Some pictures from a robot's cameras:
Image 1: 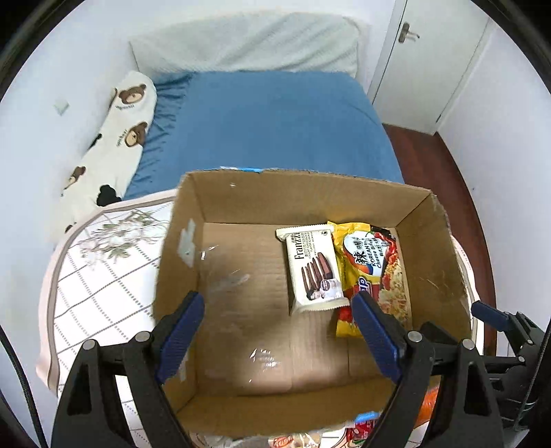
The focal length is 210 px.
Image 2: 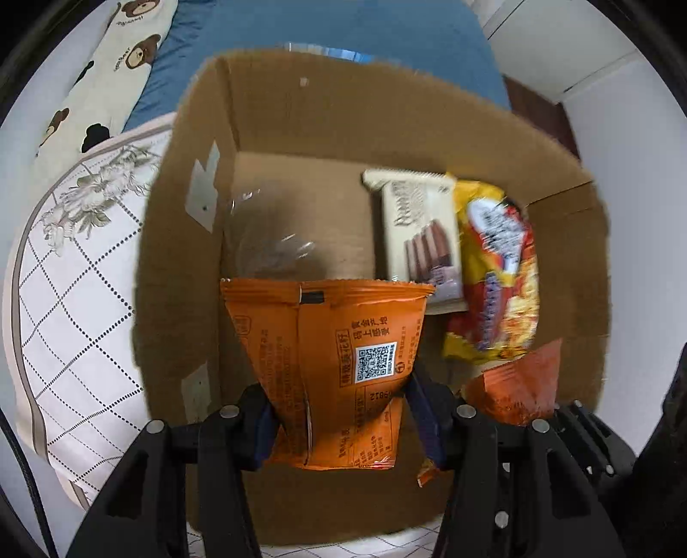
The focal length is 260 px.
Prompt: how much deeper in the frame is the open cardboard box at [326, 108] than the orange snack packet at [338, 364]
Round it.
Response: 0.05 m.

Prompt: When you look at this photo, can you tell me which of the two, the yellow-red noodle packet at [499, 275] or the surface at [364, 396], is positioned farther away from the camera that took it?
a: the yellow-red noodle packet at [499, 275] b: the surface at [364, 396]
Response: a: the yellow-red noodle packet at [499, 275]

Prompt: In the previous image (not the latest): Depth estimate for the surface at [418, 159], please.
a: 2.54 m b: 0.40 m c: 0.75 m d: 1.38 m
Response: d: 1.38 m

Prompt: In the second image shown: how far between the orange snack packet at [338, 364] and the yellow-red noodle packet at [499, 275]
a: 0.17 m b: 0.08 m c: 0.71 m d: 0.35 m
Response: a: 0.17 m

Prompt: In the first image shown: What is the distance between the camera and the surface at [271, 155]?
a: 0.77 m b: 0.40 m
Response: a: 0.77 m

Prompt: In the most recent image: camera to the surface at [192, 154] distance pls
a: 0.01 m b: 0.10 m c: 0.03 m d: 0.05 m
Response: b: 0.10 m

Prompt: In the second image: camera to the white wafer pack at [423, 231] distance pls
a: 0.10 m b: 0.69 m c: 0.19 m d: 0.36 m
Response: c: 0.19 m

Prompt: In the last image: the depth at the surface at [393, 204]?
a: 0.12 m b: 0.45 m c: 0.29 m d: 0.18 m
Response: d: 0.18 m

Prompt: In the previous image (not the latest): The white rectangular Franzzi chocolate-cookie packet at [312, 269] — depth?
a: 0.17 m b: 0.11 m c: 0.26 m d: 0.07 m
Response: c: 0.26 m

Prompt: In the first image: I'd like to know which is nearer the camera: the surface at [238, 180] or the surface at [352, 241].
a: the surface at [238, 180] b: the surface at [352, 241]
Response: a: the surface at [238, 180]

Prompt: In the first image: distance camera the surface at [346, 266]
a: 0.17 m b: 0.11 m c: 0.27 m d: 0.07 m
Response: c: 0.27 m

